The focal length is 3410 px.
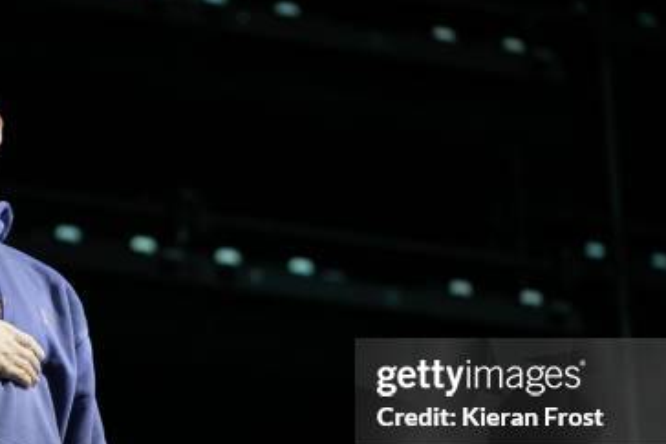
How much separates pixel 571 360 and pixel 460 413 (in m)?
0.62

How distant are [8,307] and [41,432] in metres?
0.24

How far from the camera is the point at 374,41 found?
43.1 ft

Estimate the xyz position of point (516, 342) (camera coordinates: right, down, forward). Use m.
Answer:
(0.68, 0.45, 12.67)

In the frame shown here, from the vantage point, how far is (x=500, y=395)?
11.5 meters

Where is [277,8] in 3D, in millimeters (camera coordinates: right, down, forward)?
(-214, -821, 13095)

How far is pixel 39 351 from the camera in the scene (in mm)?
4341

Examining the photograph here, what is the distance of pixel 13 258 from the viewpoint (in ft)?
15.6

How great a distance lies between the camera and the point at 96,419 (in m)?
4.69

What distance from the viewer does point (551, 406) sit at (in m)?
11.9

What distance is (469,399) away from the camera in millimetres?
11747

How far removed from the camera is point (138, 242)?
12.2 metres

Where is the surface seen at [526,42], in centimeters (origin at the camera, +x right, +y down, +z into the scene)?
(77, -72, 1373)

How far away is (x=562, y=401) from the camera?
12100 mm
